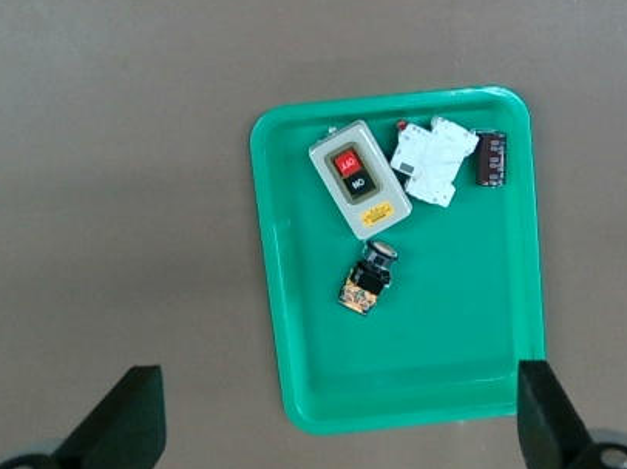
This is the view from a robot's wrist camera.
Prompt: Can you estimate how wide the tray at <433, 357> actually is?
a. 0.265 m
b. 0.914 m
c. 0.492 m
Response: a.

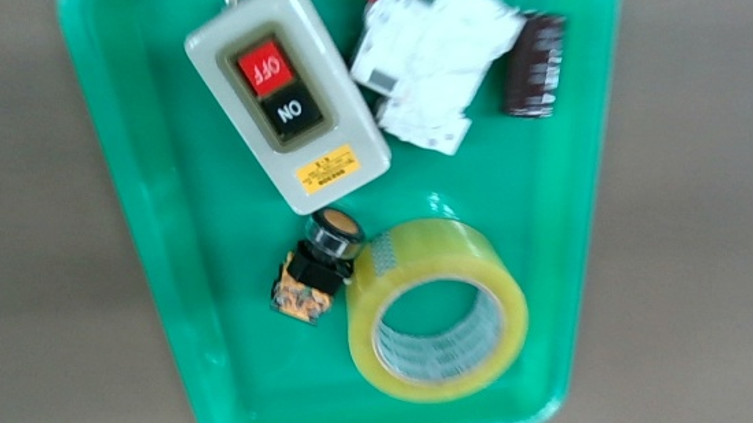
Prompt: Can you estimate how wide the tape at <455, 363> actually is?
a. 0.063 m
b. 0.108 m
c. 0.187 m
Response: b.

